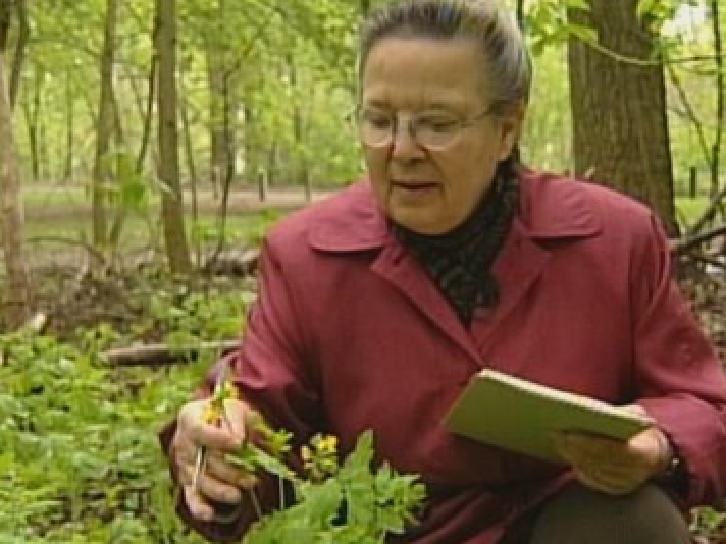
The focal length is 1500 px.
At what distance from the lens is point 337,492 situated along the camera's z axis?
5.29 ft

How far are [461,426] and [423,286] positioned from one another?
0.29 meters

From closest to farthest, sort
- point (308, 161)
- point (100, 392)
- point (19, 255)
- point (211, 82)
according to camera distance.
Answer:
point (100, 392)
point (19, 255)
point (211, 82)
point (308, 161)

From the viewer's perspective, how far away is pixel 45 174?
13.7 metres

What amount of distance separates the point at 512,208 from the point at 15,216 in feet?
12.7

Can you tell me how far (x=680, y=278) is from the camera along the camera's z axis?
20.7 ft

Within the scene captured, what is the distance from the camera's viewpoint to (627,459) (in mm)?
2005

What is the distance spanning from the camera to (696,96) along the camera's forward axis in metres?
9.51

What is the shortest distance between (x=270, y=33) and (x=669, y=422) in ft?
30.8

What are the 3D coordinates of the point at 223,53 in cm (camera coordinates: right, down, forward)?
(-104, -162, 1111)

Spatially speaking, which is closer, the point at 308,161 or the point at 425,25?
the point at 425,25

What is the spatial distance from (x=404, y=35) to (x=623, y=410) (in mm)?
633

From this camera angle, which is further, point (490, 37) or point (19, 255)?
point (19, 255)

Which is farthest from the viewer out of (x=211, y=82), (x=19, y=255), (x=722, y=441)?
(x=211, y=82)

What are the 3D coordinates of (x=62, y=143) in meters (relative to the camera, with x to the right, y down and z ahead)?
(-3.14, -1.34, 15.59)

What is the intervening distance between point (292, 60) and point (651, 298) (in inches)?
408

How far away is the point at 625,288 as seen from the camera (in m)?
2.20

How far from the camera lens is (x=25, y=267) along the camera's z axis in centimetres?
590

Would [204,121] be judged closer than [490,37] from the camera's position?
No

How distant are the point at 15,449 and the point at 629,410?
200cm

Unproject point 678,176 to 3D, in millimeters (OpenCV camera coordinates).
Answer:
(1740, -529, 8298)

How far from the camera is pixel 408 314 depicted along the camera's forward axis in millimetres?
2199

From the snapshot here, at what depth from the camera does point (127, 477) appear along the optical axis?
138 inches
